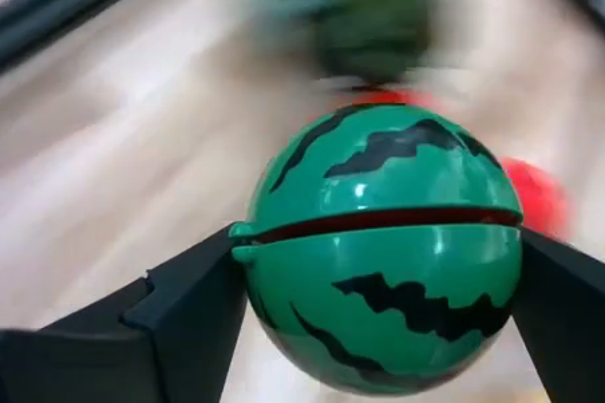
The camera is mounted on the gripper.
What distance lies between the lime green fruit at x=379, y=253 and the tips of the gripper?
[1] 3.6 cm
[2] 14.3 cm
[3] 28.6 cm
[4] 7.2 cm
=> 1
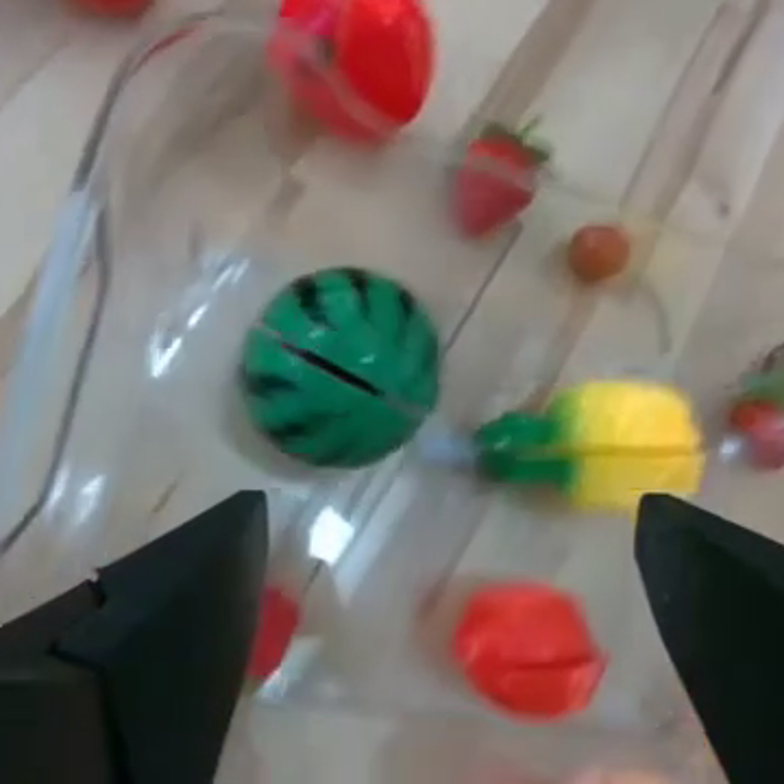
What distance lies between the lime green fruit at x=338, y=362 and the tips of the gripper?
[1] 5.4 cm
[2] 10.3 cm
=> 2
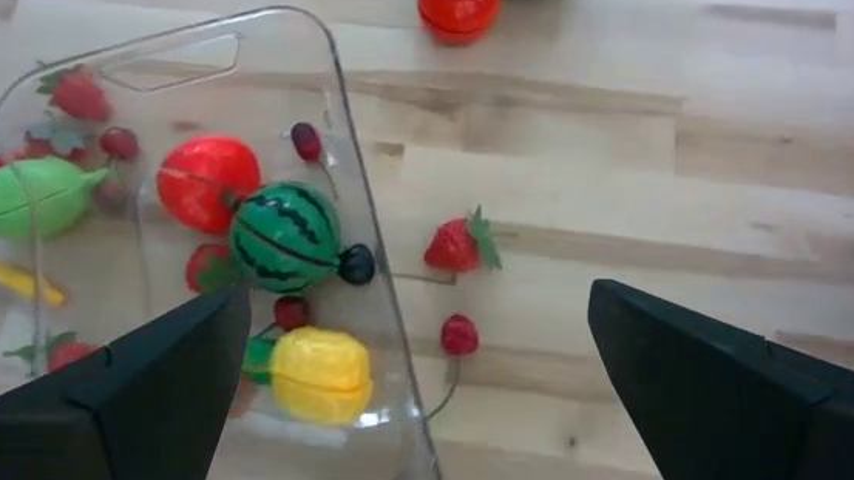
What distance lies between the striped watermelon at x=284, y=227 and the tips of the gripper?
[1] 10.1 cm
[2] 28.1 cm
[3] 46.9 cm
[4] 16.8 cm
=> 4
